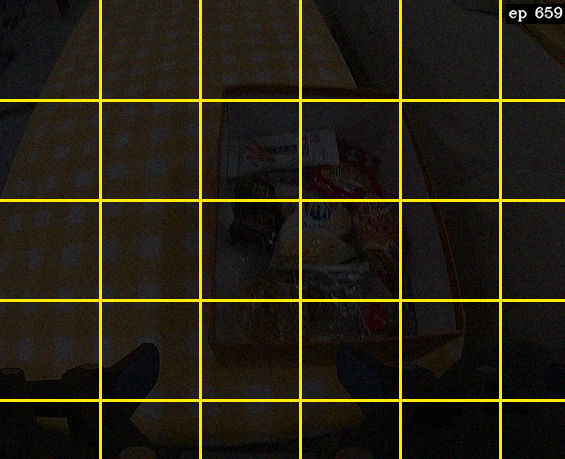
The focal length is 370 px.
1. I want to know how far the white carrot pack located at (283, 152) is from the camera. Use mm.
442 mm
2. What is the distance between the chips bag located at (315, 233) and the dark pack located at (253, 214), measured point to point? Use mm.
74 mm
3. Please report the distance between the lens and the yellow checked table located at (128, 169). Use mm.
469 mm
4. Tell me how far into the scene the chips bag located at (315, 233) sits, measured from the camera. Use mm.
389 mm
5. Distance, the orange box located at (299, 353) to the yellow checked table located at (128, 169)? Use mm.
342 mm
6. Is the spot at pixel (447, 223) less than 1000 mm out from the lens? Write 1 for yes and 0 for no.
1
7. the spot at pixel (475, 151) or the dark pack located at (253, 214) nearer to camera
the dark pack located at (253, 214)
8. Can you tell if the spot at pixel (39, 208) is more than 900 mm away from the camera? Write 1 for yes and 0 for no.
0
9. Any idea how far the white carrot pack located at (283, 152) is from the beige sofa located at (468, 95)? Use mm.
443 mm
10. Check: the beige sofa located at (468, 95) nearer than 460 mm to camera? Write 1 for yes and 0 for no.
0
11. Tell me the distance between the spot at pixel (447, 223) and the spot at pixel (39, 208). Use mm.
658 mm
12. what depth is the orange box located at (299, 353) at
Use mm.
293 mm
